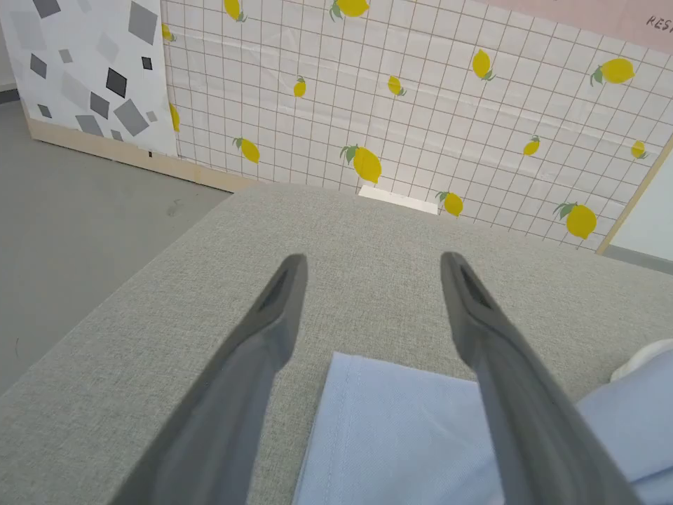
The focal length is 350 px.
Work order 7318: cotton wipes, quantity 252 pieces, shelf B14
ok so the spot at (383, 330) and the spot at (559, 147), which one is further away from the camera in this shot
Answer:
the spot at (559, 147)
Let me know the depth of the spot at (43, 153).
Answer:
around 107 centimetres
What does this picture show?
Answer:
Two grey gripper fingers reach over a light blue cloth on a grey textured surface, with a lemon-patterned grid panel behind it.
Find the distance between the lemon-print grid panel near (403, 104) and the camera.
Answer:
around 77 centimetres
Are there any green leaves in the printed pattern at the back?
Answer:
Yes, on the printed fruit.
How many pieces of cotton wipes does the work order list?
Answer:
252 pieces
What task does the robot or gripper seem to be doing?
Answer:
Probably handling or folding a cloth.
